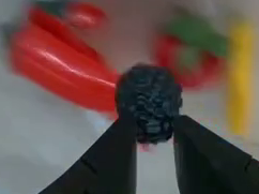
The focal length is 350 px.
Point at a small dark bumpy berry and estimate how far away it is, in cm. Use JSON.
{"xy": [150, 101], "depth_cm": 11.3}
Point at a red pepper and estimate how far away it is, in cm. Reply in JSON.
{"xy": [58, 65], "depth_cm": 15.4}
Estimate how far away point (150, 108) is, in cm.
11.2
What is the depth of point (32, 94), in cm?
19.1
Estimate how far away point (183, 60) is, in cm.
16.4
